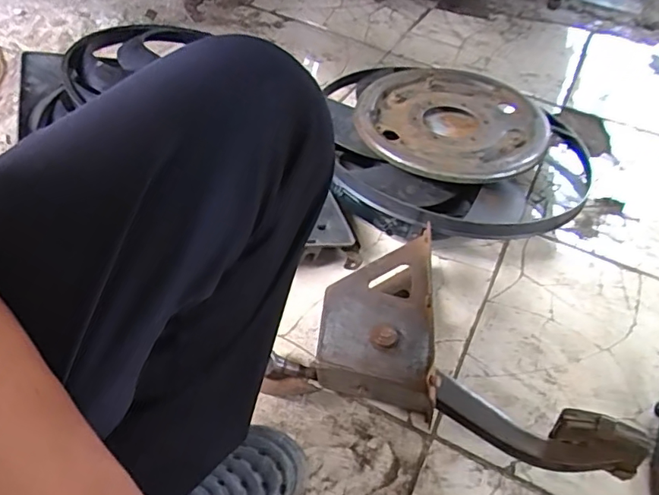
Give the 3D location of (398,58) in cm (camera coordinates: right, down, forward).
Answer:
(13.9, -37.8, 105.7)

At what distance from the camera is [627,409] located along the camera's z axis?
2.024 feet

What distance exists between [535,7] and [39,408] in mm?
1183

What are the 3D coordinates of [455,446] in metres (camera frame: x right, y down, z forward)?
(0.142, 0.224, 0.593)

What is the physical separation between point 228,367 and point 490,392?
387 mm

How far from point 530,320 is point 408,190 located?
23.7 centimetres

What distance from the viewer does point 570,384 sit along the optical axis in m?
0.642

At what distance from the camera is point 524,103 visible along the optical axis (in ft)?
2.555

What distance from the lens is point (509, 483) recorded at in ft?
1.871

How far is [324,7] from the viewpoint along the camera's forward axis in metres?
1.162

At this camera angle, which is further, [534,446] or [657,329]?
[657,329]

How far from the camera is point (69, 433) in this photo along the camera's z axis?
251mm

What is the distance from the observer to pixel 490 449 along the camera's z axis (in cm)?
58.1

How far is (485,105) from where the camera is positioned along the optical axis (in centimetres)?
79.8

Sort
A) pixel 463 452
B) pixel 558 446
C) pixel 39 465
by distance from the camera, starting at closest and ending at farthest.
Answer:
pixel 39 465, pixel 558 446, pixel 463 452

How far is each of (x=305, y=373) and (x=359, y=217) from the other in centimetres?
25.1

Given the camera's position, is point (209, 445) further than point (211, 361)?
Yes

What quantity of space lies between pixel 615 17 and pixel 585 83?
16.8 centimetres

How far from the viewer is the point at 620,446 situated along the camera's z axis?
1.631 ft

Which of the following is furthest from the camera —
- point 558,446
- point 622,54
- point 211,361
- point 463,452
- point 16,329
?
point 622,54

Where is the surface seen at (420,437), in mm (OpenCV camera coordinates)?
(105, 217, 602)

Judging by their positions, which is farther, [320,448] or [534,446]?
[320,448]

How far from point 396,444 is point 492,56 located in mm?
800
